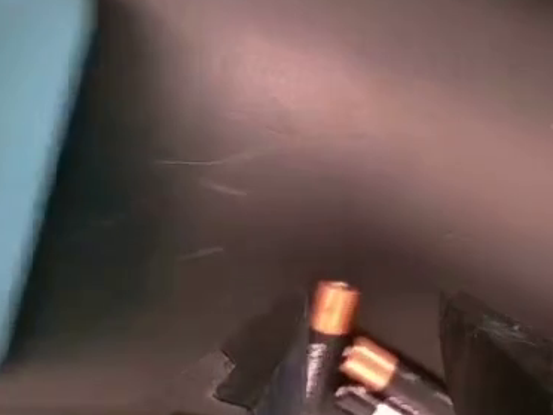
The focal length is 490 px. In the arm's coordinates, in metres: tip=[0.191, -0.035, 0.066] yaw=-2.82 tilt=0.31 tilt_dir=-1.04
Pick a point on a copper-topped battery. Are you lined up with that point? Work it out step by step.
Copper-topped battery: at (336, 296)
Where the gripper would land: (364, 266)
Offset right in the image ≈ -0.010 m
Offset up in the image ≈ -0.009 m
Image right, in the arm's axes = (cos(yaw), sin(yaw)) = (cos(-2.82), sin(-2.82)) = (-0.949, -0.316)
Image up, in the arm's axes = (-sin(yaw), cos(yaw)) = (0.316, -0.949)
Move = offset right * image right + offset up * image up = -0.010 * (-0.949, -0.316) + (-0.009) * (0.316, -0.949) = (0.007, 0.012) m
Goal = tip + move = (0.191, -0.035) + (0.007, 0.012) = (0.198, -0.023) m
Distance to move = sqrt(0.007^2 + 0.012^2) = 0.014 m
Lined up (within 0.02 m)? 0.014 < 0.02, so yes
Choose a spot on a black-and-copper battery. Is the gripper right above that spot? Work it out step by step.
Black-and-copper battery: at (412, 393)
Where the gripper would land: (364, 266)
Offset right in the image ≈ 0.019 m
Offset up in the image ≈ -0.047 m
Image right, in the arm's axes = (cos(yaw), sin(yaw)) = (cos(-2.82), sin(-2.82)) = (-0.949, -0.316)
Image up, in the arm's axes = (-sin(yaw), cos(yaw)) = (0.316, -0.949)
Move = offset right * image right + offset up * image up = 0.019 * (-0.949, -0.316) + (-0.047) * (0.316, -0.949) = (-0.033, 0.039) m
Goal = tip + move = (0.191, -0.035) + (-0.033, 0.039) = (0.158, 0.004) m
Distance to move = sqrt((-0.033)^2 + 0.039^2) = 0.051 m
Lined up (within 0.02 m)? 0.051 >= 0.02, so no
